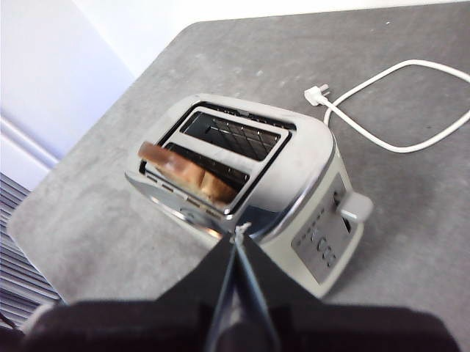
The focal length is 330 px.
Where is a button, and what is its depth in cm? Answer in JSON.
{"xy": [354, 207], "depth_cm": 29.5}
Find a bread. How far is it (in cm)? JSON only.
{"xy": [192, 172], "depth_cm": 29.5}
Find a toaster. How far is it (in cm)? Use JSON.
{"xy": [294, 177], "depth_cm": 28.4}
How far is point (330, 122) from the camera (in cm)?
54.5
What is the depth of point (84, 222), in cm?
67.5
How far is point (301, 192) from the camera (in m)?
0.27
